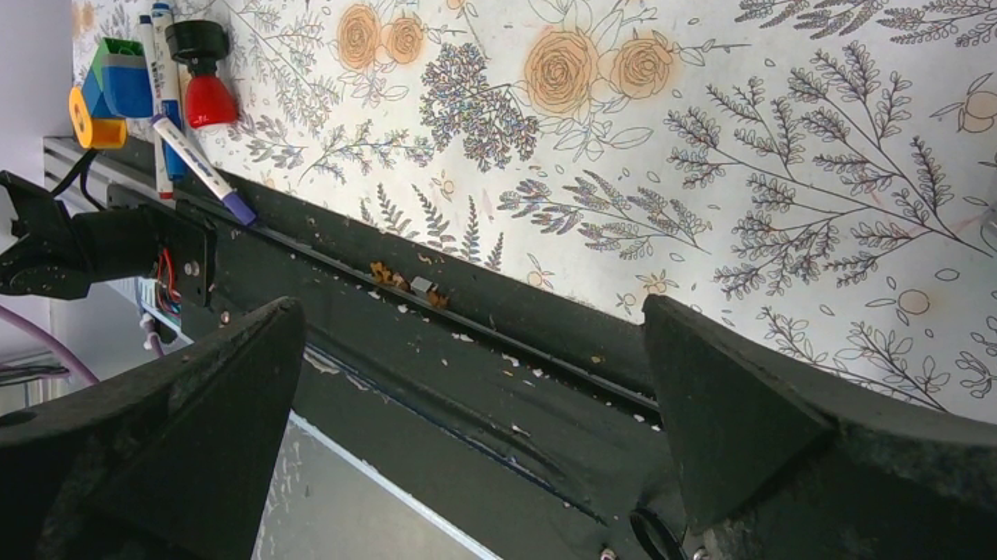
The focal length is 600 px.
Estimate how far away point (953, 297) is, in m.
0.204
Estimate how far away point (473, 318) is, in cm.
36.3
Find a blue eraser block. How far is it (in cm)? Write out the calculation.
Position in the image: (126, 79)
Edges: (127, 68), (127, 118)
Apparent size = 118 - 68 = 50 px
Physical size ≈ 4.2 cm
Distance from the camera = focal length * physical size / apparent size = 600 * 4.2 / 50 = 50.4 cm
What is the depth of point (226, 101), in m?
0.447
